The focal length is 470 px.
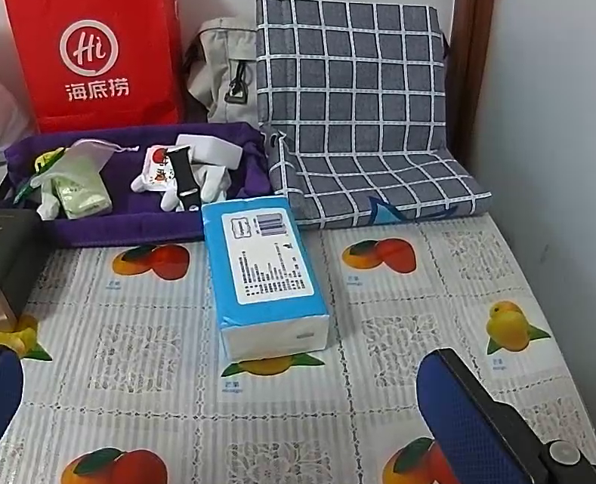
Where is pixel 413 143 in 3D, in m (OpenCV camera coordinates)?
(0.166, -0.136, 0.633)

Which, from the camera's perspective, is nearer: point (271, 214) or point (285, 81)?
point (271, 214)

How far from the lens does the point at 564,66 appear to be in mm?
533

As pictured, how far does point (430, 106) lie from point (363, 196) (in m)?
0.194

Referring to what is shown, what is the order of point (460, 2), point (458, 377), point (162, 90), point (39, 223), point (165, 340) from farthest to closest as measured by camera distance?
1. point (460, 2)
2. point (162, 90)
3. point (39, 223)
4. point (165, 340)
5. point (458, 377)

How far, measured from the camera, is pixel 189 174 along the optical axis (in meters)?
0.526

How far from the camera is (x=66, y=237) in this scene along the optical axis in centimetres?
46.6

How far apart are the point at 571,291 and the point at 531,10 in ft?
1.334

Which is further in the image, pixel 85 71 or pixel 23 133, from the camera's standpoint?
pixel 23 133

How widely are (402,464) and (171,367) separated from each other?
21.1 centimetres

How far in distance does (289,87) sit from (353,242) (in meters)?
0.213

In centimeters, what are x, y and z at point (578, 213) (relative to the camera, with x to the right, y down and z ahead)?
(38.7, -3.3, 55.3)

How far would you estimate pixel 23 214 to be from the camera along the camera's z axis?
42.6cm

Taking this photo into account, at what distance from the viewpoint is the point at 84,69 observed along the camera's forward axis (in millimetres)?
568

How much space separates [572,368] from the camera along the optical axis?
562mm

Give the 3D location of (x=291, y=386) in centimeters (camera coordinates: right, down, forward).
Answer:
(-0.3, 12.1, 38.0)

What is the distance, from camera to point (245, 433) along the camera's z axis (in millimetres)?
344

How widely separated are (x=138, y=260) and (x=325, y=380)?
0.772ft

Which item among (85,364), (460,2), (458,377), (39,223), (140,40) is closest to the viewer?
(458,377)

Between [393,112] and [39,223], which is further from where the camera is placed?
[393,112]

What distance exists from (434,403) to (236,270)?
0.992 ft

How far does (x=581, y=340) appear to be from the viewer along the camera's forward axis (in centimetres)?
54.7

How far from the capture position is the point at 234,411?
0.356 meters
